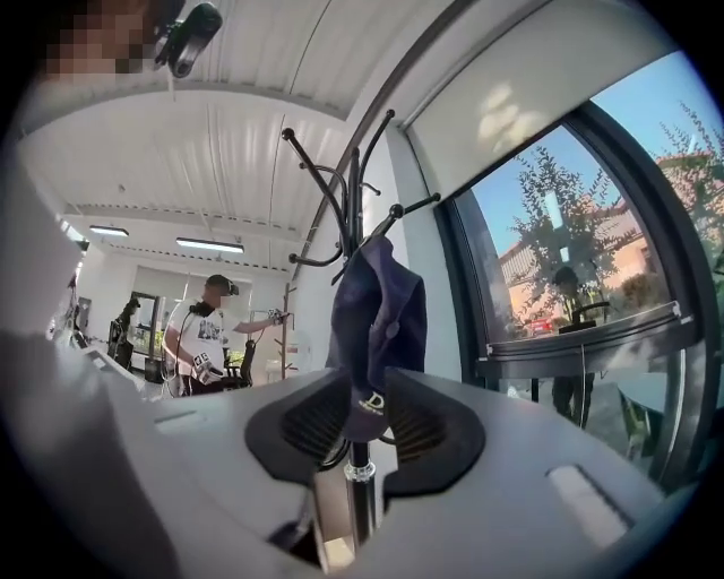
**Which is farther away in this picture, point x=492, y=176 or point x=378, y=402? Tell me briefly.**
Point x=492, y=176 is the more distant one.

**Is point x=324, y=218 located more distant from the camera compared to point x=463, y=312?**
Yes

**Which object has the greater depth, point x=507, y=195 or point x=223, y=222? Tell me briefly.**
It would be point x=223, y=222.

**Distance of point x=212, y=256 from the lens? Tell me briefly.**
Roughly 3152 mm.

